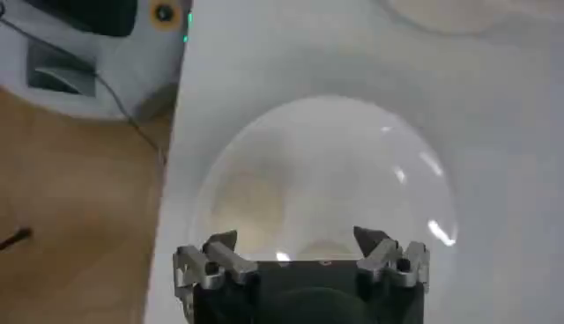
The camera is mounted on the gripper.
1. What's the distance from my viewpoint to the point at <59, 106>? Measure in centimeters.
About 79.5 centimeters.
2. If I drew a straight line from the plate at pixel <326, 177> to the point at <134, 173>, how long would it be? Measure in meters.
About 0.893 meters.
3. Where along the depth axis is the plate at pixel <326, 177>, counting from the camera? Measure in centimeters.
About 34.1 centimeters.
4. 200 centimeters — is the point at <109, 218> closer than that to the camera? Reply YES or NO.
YES.
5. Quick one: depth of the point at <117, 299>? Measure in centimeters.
About 101.0 centimeters.
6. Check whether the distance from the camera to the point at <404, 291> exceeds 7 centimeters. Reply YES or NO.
YES.
